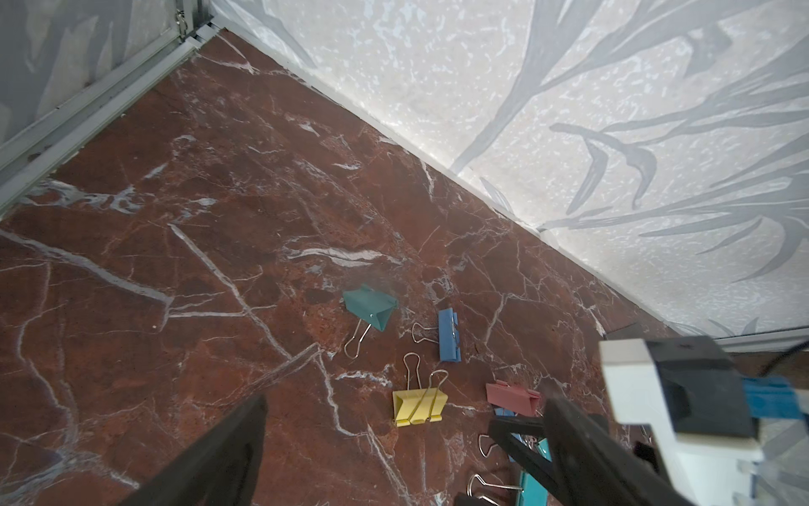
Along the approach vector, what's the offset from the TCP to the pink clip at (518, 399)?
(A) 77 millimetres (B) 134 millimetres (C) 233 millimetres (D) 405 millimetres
B
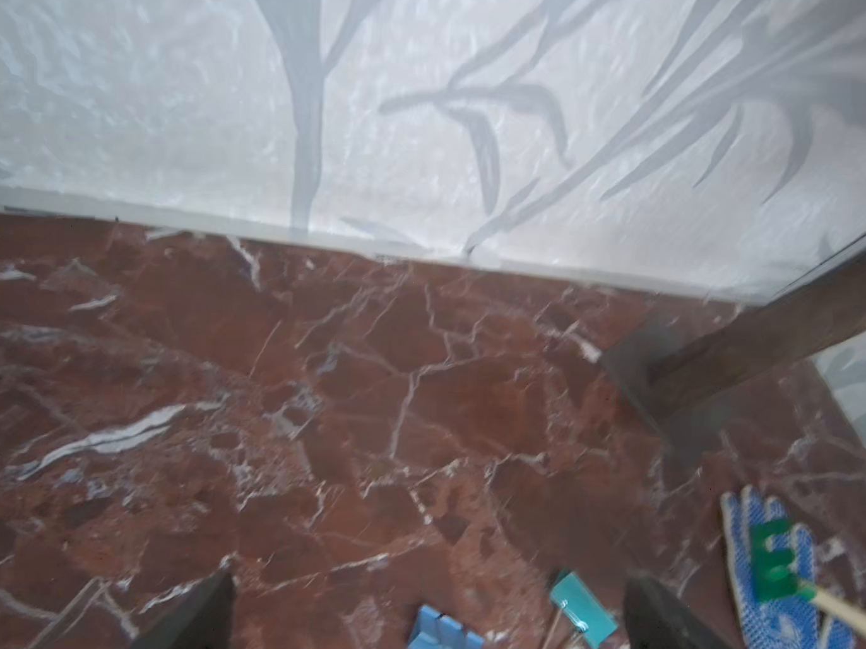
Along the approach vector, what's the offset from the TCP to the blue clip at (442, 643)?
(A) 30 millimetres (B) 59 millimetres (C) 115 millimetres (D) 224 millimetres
C
